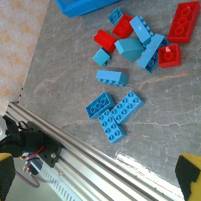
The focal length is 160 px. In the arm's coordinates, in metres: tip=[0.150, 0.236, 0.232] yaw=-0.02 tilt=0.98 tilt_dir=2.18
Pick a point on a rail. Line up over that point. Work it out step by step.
Rail: pixel (97, 158)
Where the gripper would land: (188, 150)
Gap right in the picture ≈ -0.186 m
Gap up in the picture ≈ -0.019 m
Picture right, in the arm's axes = (cos(yaw), sin(yaw)) = (cos(-0.02), sin(-0.02)) = (1.000, -0.020)
Picture up, in the arm's axes = (-sin(yaw), cos(yaw)) = (0.020, 1.000)
Move = gap right · picture right + gap up · picture up = -0.186 · (1.000, -0.020) + (-0.019) · (0.020, 1.000) = (-0.186, -0.015) m
New position = tip + move = (0.150, 0.236) + (-0.186, -0.015) = (-0.036, 0.221) m
Length of the move = √((-0.186)² + (-0.015)²) = 0.187 m
Lined up already (within 0.02 m)? 0.187 ≥ 0.02, so no
